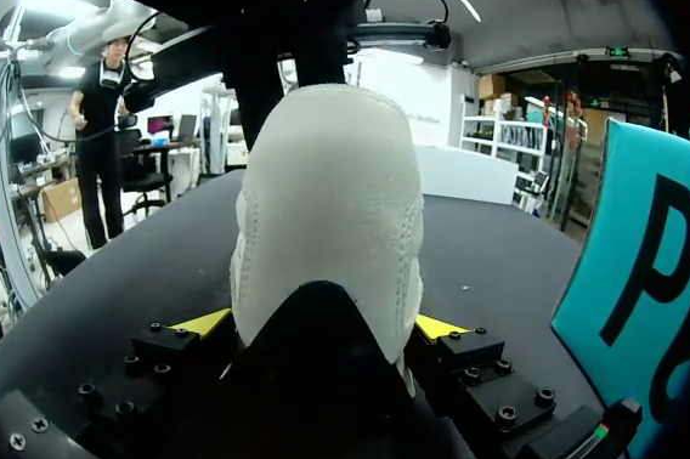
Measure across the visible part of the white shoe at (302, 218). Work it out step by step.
Actual size ~ 6.0 cm
Edges: (237, 212), (422, 230)
Size in the image = sqrt((422 - 237)**2 + (230 - 212)**2) = 186 px
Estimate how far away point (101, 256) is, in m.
0.186
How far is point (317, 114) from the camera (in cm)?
7.4
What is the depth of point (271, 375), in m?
0.071
